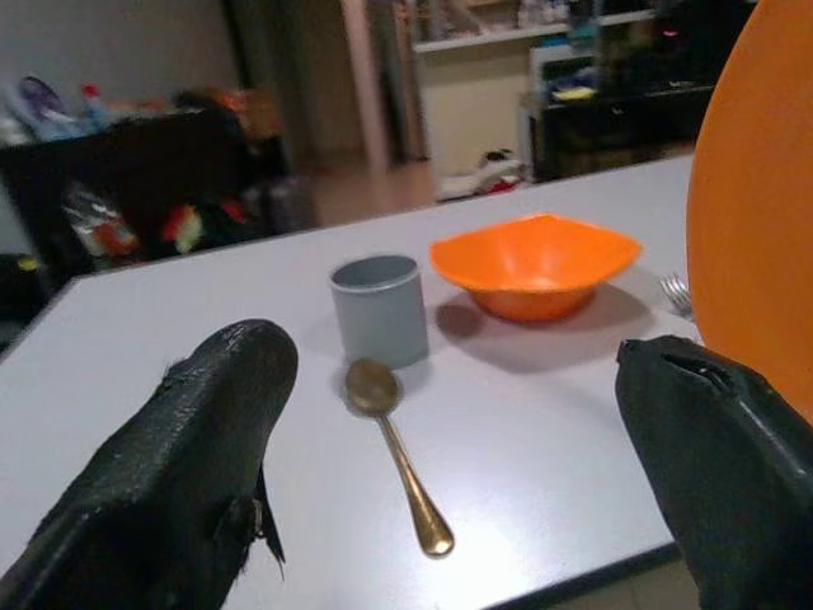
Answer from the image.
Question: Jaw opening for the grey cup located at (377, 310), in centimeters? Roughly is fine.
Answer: about 7 cm

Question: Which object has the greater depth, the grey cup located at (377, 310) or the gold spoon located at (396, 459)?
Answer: the grey cup

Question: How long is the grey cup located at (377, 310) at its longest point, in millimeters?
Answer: about 105 mm

